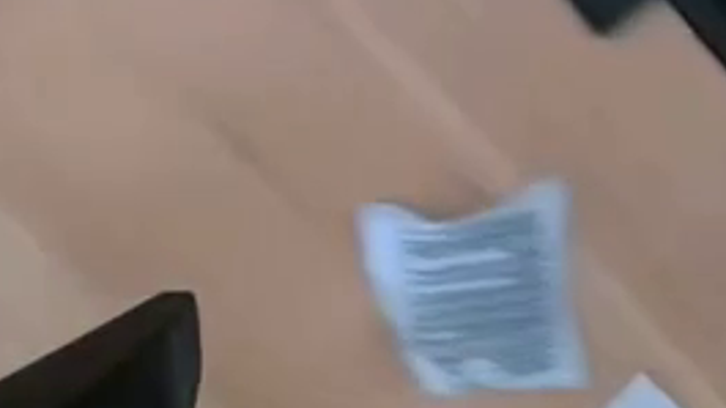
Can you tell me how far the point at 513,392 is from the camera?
0.753ft

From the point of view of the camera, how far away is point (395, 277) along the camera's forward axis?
0.727 ft

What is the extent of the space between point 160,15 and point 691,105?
0.137 metres

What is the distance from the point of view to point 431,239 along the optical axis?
0.222 metres

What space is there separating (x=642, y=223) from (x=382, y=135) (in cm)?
7.3

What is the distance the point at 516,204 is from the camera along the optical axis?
0.225 m

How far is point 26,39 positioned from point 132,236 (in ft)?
0.170

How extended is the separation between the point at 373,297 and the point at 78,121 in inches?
3.25

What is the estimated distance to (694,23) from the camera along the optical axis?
22.4 cm

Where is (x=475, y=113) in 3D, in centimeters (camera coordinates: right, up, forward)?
(2.8, 2.3, 22.2)

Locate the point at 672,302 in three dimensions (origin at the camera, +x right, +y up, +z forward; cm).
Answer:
(8.3, -2.6, 23.3)

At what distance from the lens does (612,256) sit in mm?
230

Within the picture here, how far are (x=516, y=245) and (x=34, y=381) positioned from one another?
15.9 centimetres

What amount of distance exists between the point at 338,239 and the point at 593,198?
0.220ft

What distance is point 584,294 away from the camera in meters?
0.230

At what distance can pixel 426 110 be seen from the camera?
22.1 cm

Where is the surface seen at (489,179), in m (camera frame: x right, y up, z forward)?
(0.032, 0.006, 0.224)

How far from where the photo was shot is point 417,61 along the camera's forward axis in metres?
0.219
